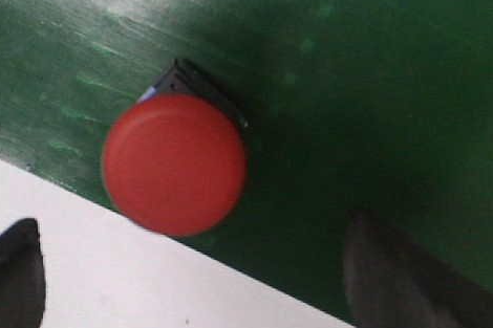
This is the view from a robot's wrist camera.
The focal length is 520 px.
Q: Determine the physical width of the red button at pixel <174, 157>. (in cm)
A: Looks like 4.0 centimeters.
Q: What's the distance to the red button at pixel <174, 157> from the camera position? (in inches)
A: Close to 5.6 inches.
